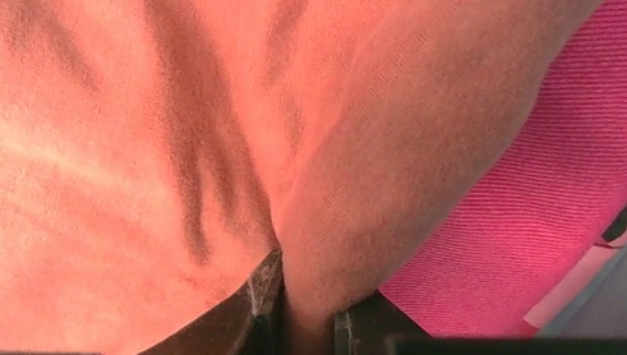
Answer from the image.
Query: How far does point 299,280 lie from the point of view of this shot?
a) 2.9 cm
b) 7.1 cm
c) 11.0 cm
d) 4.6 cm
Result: c) 11.0 cm
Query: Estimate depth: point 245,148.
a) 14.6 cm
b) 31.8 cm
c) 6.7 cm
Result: a) 14.6 cm
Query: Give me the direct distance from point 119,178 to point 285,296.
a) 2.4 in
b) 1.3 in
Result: a) 2.4 in
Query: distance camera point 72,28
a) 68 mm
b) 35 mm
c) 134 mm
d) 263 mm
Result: c) 134 mm
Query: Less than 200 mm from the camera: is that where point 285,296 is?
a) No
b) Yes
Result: b) Yes
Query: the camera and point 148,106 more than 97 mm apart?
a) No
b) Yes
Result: b) Yes
